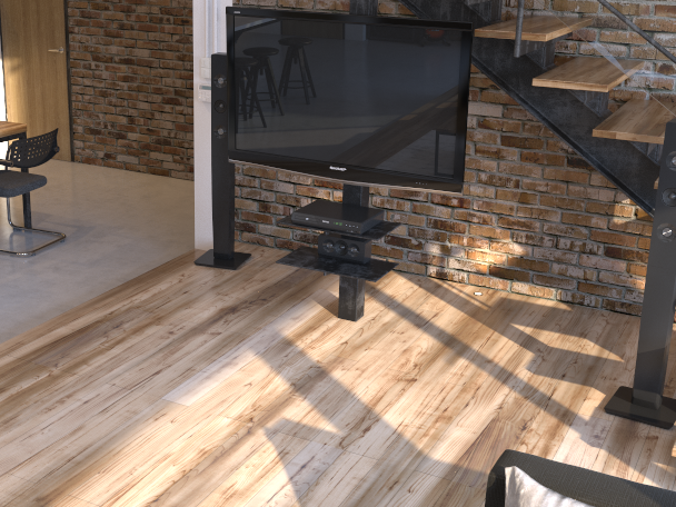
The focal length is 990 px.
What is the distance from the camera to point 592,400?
4.23 m

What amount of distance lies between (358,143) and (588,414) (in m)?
1.53

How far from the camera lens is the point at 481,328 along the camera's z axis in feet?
16.2

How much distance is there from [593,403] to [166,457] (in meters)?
1.80

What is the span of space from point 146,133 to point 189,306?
3.64 m

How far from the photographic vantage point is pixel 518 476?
8.07 ft

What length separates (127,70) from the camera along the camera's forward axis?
8237 mm

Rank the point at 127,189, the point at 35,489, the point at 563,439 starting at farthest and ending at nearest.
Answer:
the point at 127,189 → the point at 563,439 → the point at 35,489

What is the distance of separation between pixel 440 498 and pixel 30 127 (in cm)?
657

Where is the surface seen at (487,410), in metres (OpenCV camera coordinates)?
(0.61, 0.64, 4.10)

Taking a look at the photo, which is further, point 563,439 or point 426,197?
point 426,197

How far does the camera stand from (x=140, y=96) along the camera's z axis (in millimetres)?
8250

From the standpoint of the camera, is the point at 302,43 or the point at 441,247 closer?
the point at 302,43

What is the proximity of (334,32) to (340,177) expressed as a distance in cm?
67

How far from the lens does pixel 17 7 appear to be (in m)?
8.54

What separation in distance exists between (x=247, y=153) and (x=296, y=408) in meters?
1.36

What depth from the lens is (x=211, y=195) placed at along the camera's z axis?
220 inches

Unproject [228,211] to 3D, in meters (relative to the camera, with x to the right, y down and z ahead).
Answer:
(-0.62, -0.24, 5.59)

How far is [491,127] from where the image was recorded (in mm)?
5202

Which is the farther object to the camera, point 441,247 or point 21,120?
point 21,120

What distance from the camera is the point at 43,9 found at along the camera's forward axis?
27.6 feet

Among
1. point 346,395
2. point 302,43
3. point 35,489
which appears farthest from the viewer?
point 302,43

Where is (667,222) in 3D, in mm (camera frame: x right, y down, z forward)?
(1266, -119, 3875)
